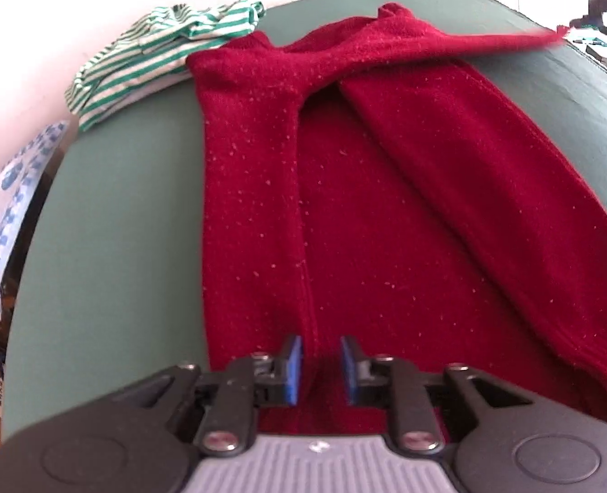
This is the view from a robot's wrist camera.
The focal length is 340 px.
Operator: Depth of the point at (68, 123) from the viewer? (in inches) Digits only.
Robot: 24.4
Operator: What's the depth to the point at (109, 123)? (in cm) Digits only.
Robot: 44.9
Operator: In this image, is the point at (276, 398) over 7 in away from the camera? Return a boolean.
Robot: False
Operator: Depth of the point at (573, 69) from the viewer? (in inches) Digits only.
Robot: 12.7
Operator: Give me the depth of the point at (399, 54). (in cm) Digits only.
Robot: 27.4
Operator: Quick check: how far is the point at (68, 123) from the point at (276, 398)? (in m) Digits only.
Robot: 0.821
